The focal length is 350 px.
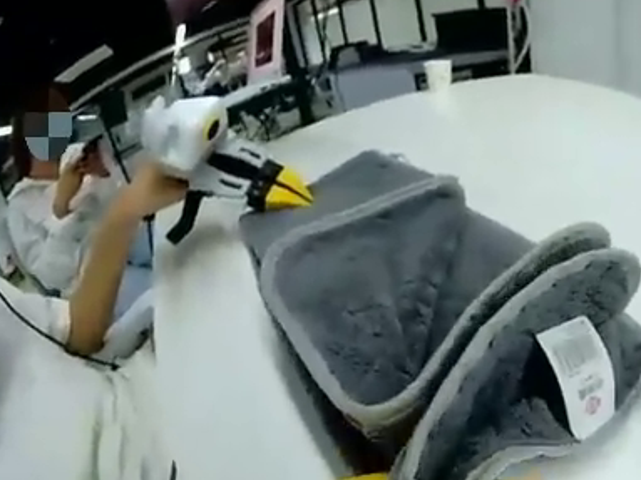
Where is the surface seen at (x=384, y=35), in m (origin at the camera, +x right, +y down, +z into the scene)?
(0.676, -3.048, 4.566)

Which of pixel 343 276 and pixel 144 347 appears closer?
pixel 343 276

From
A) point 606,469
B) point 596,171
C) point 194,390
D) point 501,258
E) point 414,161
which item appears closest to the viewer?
point 606,469

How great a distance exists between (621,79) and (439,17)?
7.386 feet

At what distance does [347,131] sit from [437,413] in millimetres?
634

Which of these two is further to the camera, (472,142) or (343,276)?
(472,142)

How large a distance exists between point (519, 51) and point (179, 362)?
10.016 ft

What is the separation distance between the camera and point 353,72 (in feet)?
8.605

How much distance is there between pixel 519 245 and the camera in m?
0.198

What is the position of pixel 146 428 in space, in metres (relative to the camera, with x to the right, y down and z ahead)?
(-0.185, 0.165, 0.283)

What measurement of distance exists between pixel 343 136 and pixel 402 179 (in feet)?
1.124

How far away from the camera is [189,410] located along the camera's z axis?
208mm

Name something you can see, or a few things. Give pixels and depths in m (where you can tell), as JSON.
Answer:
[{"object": "paper cup", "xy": [439, 72], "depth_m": 0.806}, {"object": "towel", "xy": [384, 300], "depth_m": 0.175}, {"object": "white label", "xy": [583, 375]}]

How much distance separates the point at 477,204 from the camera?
30.3 cm

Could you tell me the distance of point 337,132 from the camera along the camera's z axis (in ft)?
2.219

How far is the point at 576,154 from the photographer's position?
1.165ft

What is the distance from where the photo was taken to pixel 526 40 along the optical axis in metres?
2.180

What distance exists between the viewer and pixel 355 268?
0.660ft
